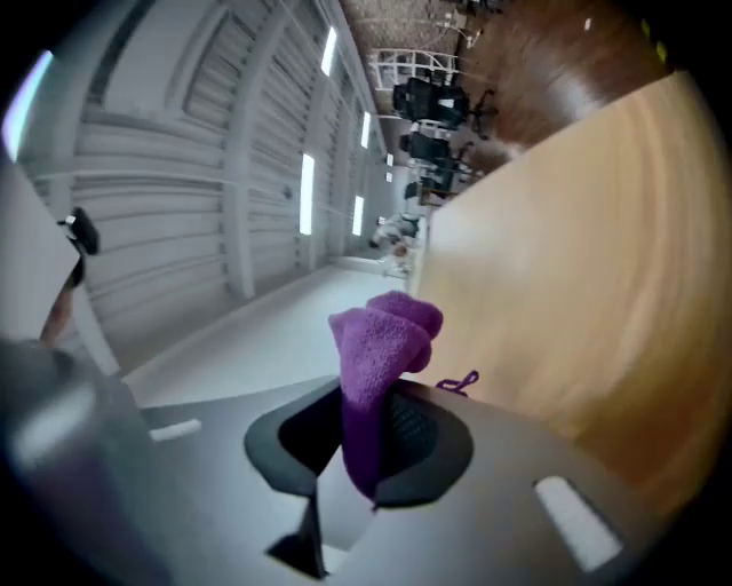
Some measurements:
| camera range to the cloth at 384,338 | 8.9 cm |
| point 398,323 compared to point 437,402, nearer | point 437,402 |
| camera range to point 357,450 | 8.2 cm |
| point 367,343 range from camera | 8.9 cm |
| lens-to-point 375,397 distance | 8.2 cm |
